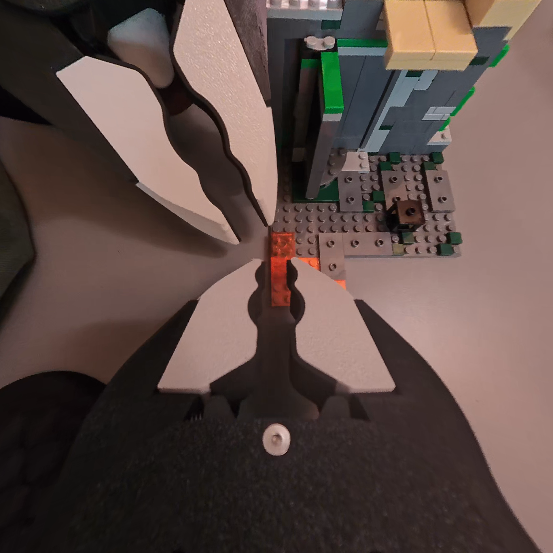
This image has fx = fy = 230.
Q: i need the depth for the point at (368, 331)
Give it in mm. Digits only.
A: 81
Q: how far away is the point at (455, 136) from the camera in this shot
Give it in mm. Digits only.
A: 184
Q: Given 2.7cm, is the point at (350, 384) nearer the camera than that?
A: Nope.
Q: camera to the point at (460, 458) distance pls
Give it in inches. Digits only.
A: 2.0
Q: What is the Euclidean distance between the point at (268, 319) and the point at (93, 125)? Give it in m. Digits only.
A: 0.123
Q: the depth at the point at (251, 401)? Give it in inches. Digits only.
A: 5.3
